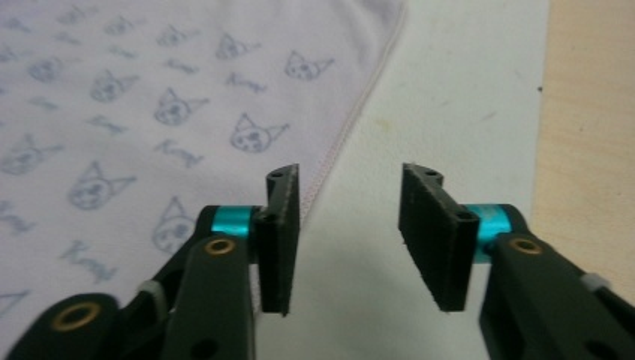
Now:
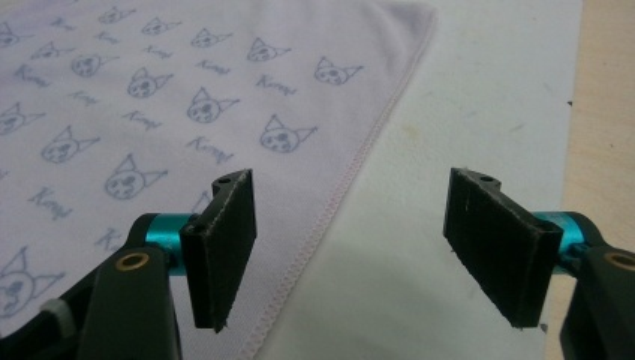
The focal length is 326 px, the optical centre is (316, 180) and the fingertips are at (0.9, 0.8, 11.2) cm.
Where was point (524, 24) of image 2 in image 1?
[495, 10]
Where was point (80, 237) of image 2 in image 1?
[43, 252]
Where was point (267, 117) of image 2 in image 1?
[237, 116]
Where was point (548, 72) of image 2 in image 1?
[519, 58]
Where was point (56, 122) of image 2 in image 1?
[15, 131]
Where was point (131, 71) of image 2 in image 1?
[94, 74]
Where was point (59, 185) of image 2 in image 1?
[19, 197]
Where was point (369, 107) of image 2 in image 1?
[341, 101]
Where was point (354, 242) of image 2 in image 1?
[328, 241]
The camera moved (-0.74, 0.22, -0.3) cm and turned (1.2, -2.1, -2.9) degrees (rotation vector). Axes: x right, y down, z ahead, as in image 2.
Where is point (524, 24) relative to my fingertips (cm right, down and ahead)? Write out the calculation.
Same point in image 1: (495, 10)
Lens distortion: small
Corrected for the turn = (495, 10) rotated by (-1.2, 2.1, 2.9) degrees = (517, 25)
Disparity in x = 517 - 524 = -7 px, too small to triangulate
Depth by eye ≈ 22.6 cm
Right of the camera ≈ 14.6 cm
Down from the camera ≈ -10.9 cm
Offset = (right, down, depth) - fingertips = (14.6, -10.9, 22.6) - (0.9, 0.8, 11.2) = (13.7, -11.7, 11.4) cm
Would closing now pinch that exact spot? no
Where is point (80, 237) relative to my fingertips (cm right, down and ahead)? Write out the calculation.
Same point in image 1: (43, 252)
Lens distortion: small
Corrected for the turn = (43, 252) rotated by (-1.2, 2.1, 2.9) degrees = (58, 244)
Disparity in x = 58 - 80 = -22 px
Pixels from centre = 58 - 316 = -258 px
Depth = (focal length × move right - pixels from centre × move ahead) / disparity = (326 × (-0.74) - (-258) × (-0.3)) / (-22) = (-241.24 - 77.4) / (-22) = -318.64 / (-22) = 14.5 cm
Right of the camera = (x - centre x) × depth / focal length = (80 - 316) × 14.5 / 326 = -10.5 cm
Down from the camera = (y - centre y) × depth / focal length = (237 - 180) × 14.5 / 326 = 2.5 cm
Offset = (right, down, depth) - fingertips = (-10.5, 2.5, 14.5) - (0.9, 0.8, 11.2) = (-11.4, 1.7, 3.3) cm
Would closing now pinch that exact spot? no
